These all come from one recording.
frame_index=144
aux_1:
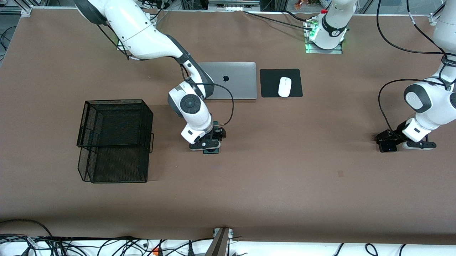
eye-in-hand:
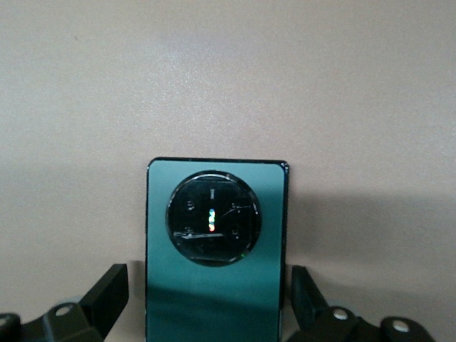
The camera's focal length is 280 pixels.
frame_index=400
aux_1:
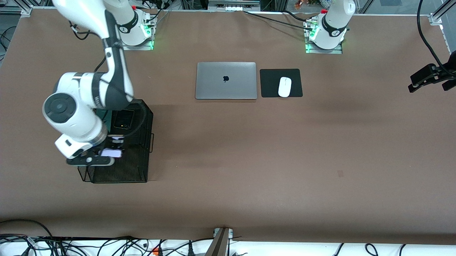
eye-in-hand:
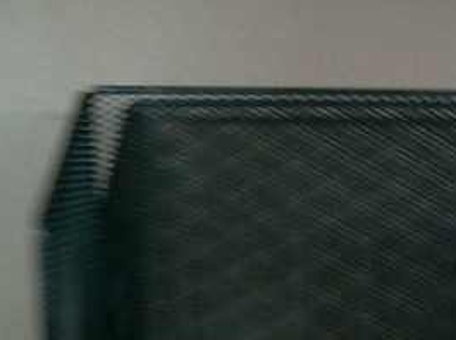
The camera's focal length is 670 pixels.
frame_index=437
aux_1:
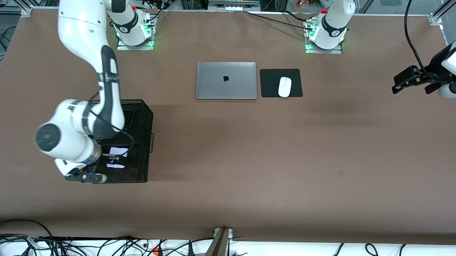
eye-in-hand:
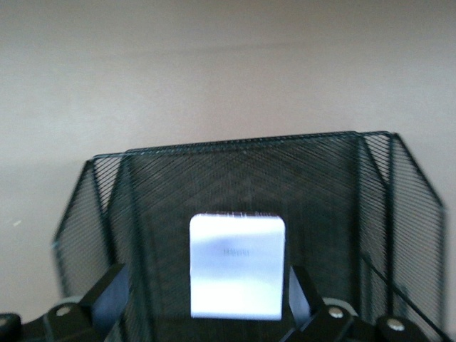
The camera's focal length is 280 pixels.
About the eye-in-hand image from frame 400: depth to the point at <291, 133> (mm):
343
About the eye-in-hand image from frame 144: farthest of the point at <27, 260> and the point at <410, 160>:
point at <27, 260>
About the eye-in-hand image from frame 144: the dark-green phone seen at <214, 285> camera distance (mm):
141
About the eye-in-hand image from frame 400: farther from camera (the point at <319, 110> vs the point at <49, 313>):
point at <319, 110>
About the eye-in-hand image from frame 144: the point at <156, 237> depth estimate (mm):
143
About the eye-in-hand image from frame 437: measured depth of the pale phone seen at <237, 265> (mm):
221
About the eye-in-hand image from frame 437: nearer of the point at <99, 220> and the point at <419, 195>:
point at <419, 195>
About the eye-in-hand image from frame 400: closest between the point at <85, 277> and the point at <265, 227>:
point at <85, 277>
